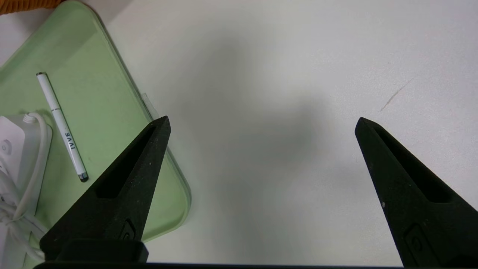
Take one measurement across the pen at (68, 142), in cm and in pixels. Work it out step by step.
Physical span ≈ 13.9 cm
Opposite edges: (40, 72), (85, 181)
Span in pixels = √((85 - 40)² + (181 - 72)²) = 118 px
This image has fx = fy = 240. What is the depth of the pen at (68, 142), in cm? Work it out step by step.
Distance from the camera = focal length × physical span / span in pixels = 240 × 13.9 / 118 = 28.3 cm
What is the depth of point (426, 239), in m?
0.069
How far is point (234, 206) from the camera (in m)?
0.240
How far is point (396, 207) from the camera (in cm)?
8.4
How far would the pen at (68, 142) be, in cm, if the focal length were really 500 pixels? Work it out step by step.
Distance from the camera = focal length × physical span / span in pixels = 500 × 13.9 / 118 = 58.9 cm
